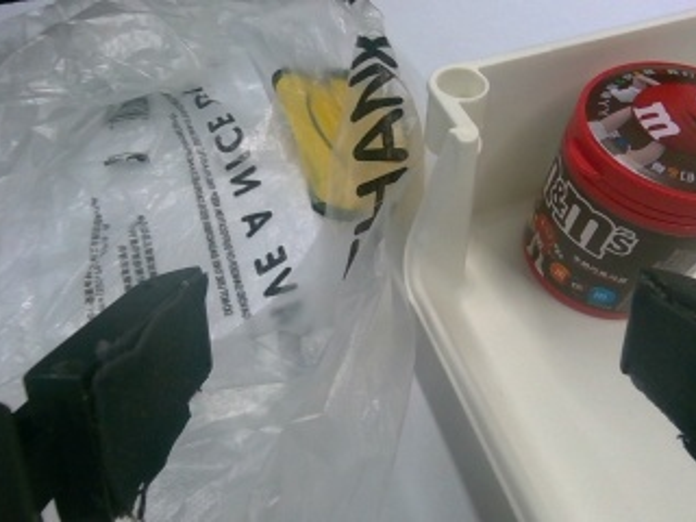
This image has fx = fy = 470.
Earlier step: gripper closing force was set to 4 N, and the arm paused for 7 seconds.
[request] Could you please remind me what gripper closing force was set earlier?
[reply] 4 N
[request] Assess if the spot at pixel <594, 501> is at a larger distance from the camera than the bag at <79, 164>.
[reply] no
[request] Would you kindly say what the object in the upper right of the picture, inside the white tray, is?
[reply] It is a round M&M's candy container.
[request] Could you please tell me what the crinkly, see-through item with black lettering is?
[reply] A plastic bag
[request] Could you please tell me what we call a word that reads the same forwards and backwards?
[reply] A palindrome
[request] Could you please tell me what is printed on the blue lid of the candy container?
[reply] The lid is actually red, with a white "m" on it.
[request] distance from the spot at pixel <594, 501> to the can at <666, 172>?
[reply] Estimated: 0.106 m.
